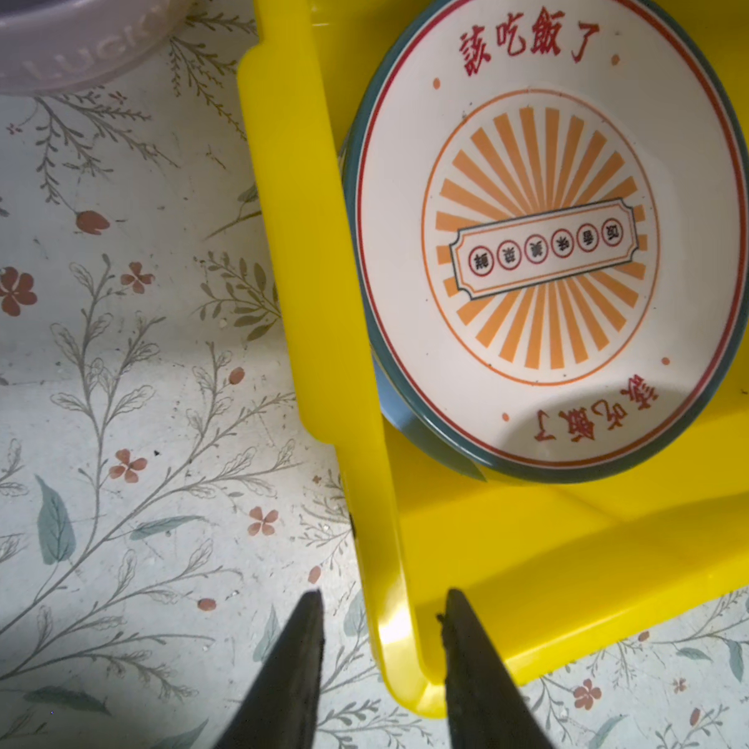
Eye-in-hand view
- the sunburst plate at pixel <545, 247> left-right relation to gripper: right
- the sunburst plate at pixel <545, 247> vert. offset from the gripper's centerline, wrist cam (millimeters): 49 up
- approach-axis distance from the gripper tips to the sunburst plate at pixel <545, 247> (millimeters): 137
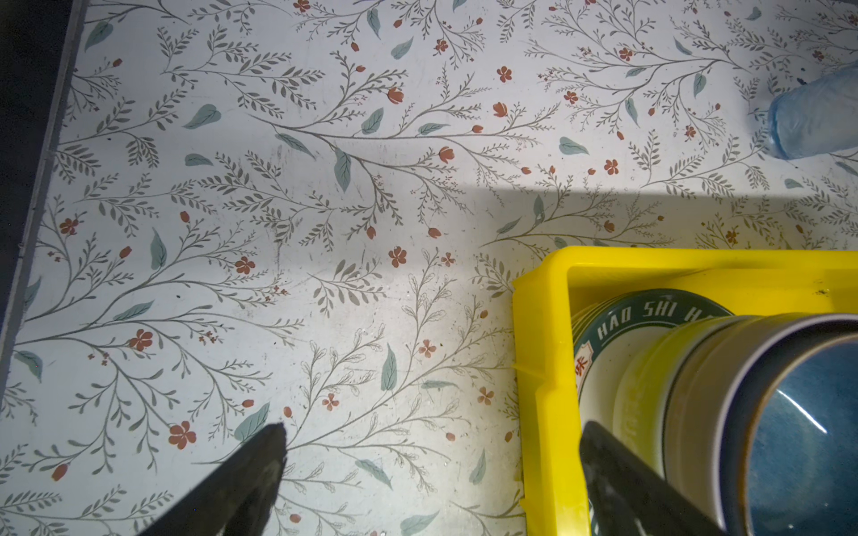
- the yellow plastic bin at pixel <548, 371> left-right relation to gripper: right
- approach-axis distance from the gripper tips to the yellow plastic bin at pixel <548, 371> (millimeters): 68
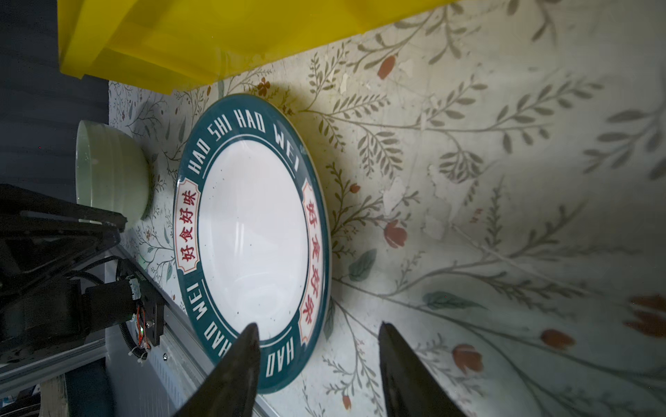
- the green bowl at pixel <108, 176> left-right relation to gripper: left
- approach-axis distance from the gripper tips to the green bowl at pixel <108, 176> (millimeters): 209
